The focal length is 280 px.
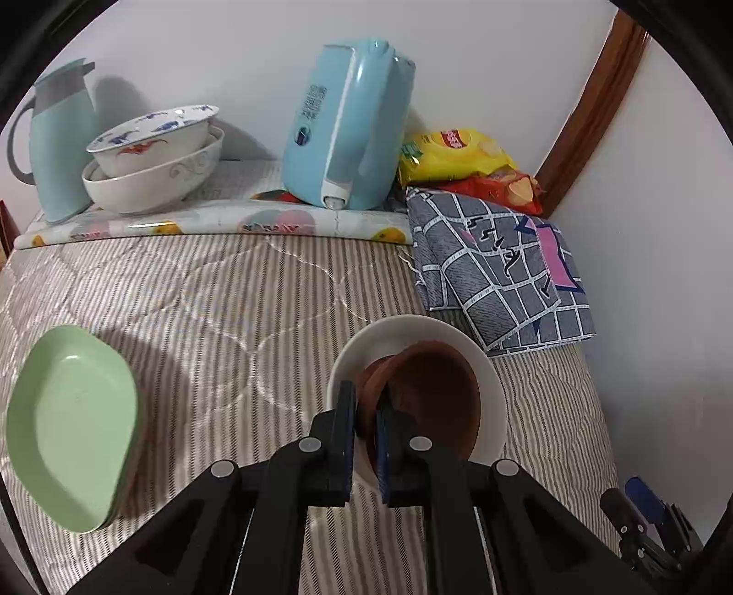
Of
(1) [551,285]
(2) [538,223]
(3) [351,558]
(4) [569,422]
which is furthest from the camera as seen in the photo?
(2) [538,223]

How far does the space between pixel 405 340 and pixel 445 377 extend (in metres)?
0.065

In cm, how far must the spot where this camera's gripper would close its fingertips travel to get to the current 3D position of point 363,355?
4.4

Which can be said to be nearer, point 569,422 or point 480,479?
point 480,479

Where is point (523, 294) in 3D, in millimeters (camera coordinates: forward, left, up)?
(288, -187, 28)

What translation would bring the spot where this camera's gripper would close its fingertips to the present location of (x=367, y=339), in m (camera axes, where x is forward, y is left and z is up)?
(0.043, -0.004, 0.022)

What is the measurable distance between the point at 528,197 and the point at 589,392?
277mm

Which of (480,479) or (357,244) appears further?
(357,244)

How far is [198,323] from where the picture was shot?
0.207 meters

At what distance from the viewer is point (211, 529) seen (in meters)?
0.042

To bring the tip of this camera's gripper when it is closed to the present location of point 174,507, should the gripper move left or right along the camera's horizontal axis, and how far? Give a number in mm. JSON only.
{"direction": "left", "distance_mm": 46}

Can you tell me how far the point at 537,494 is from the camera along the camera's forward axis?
0.167 feet

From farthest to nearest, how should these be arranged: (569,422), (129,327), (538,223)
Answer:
(538,223) → (569,422) → (129,327)

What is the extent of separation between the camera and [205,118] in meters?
0.209

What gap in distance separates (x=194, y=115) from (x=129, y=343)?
1.052 ft

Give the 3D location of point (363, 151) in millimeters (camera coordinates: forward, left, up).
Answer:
(213, -1, 144)

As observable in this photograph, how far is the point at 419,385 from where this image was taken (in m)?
0.132

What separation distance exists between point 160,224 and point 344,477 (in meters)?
0.301

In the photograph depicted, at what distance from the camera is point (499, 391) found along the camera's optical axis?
17.6 centimetres

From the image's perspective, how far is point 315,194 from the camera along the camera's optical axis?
11.56 inches

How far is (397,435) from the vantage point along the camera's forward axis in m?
0.083

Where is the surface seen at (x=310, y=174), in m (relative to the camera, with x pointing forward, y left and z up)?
(0.280, 0.057, 0.160)

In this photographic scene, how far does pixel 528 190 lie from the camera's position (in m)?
0.306

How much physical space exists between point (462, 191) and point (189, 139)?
353mm

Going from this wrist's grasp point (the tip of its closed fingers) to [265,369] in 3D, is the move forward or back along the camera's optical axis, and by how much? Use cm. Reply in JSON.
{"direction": "forward", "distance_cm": 7.3}

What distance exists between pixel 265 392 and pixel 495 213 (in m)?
0.303
